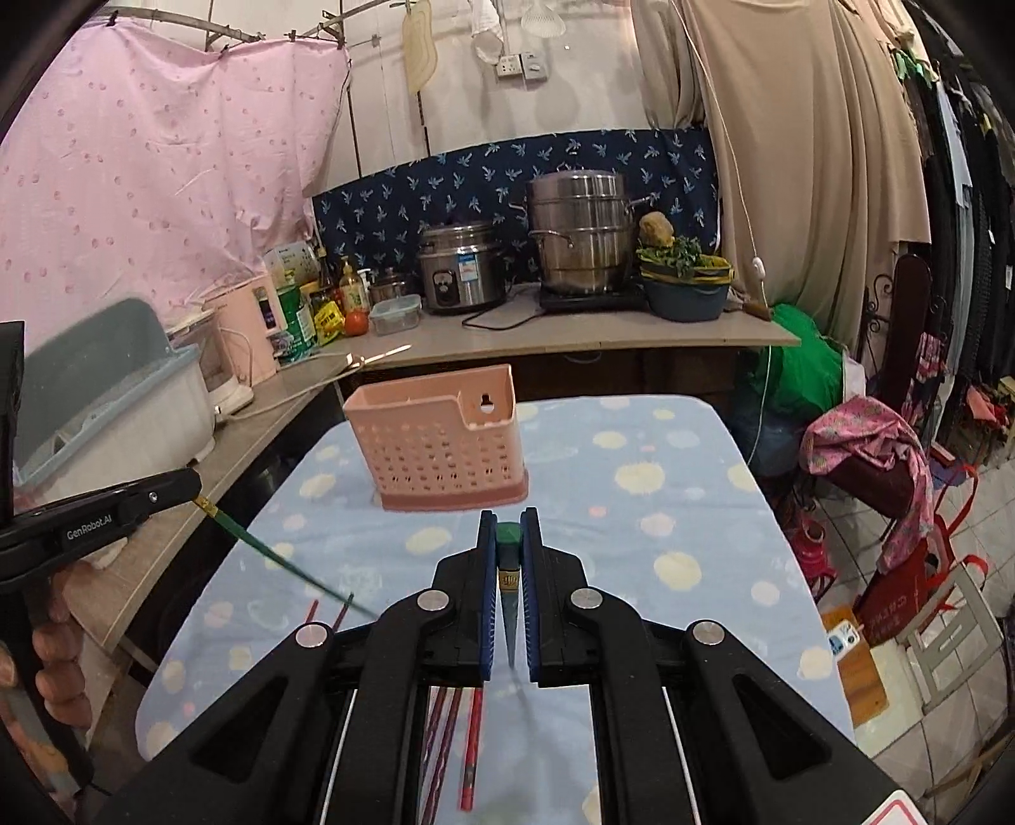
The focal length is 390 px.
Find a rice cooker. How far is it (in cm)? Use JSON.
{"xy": [460, 267], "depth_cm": 101.4}
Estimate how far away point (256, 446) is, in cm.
54.0
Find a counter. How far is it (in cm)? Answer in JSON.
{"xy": [571, 334], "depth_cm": 84.4}
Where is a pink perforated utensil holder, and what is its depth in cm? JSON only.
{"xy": [438, 438], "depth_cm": 41.1}
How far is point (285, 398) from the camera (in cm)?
68.9
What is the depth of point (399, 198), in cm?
117.2
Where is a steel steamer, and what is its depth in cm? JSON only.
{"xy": [581, 229], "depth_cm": 84.6}
